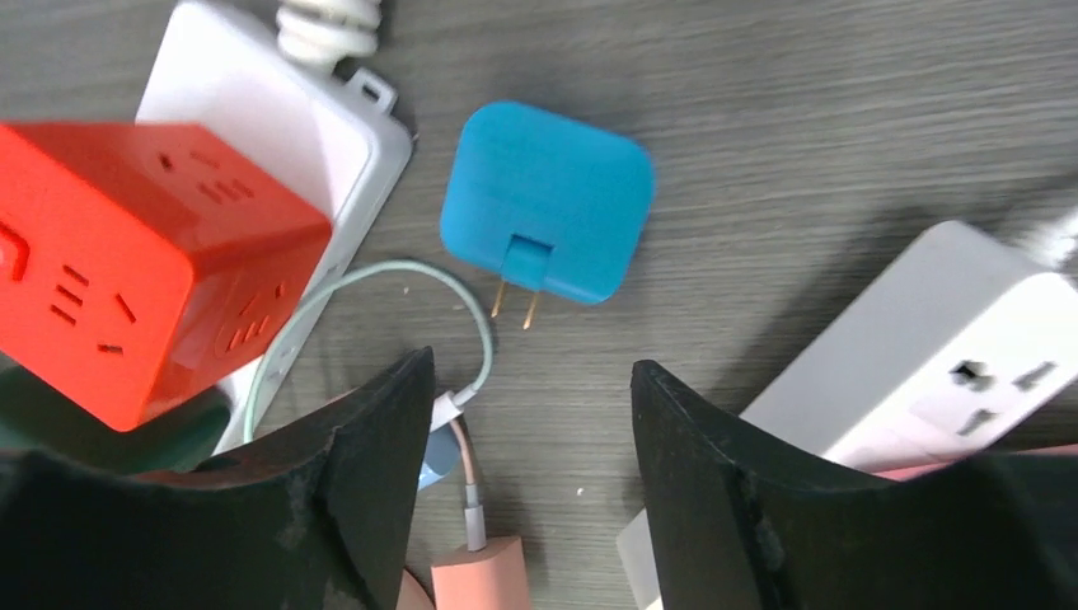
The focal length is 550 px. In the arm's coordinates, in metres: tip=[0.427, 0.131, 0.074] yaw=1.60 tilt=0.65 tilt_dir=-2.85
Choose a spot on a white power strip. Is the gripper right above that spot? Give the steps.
White power strip: pixel (312, 126)
Spot straight below the gripper: (564, 313)
Offset right in the image: about -0.075 m
Offset up in the image: about 0.064 m
Image right, in the arm's axes = (cos(yaw), sin(yaw)) = (cos(1.60), sin(1.60)) = (-0.029, 1.000)
Image up, in the arm's axes = (-sin(yaw), cos(yaw)) = (-1.000, -0.029)
Move = offset right * image right + offset up * image up = -0.075 * (-0.029, 1.000) + 0.064 * (-1.000, -0.029) = (-0.062, -0.077) m
New position = tip + move = (0.427, 0.131) + (-0.062, -0.077) = (0.365, 0.054) m
Distance to move = sqrt((-0.062)^2 + (-0.077)^2) = 0.099 m
Lined up (within 0.02 m)? 0.099 >= 0.02, so no
